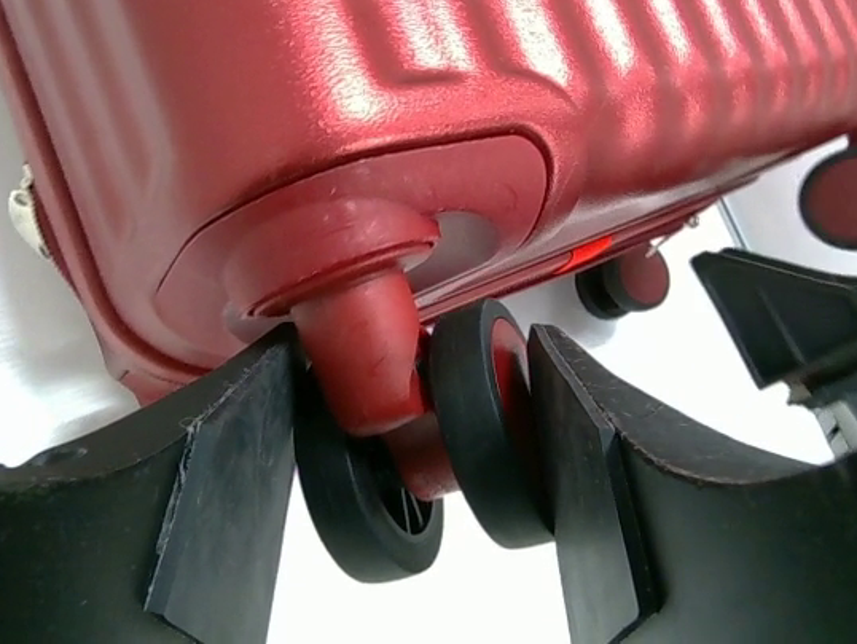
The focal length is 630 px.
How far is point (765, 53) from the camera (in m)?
0.248
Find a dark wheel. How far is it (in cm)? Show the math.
Location: (477, 372)
Edges: (469, 308), (502, 545)
Size in the image = sqrt((502 - 469)^2 + (545 - 308)^2) = 239 px
Actual size: about 5.3 cm
Distance = focal length * actual size / size in the image = 630 * 5.3 / 239 = 14.0 cm
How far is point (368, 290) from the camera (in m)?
0.146
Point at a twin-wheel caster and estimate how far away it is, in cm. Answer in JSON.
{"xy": [381, 531], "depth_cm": 14.0}
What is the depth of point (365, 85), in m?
0.140
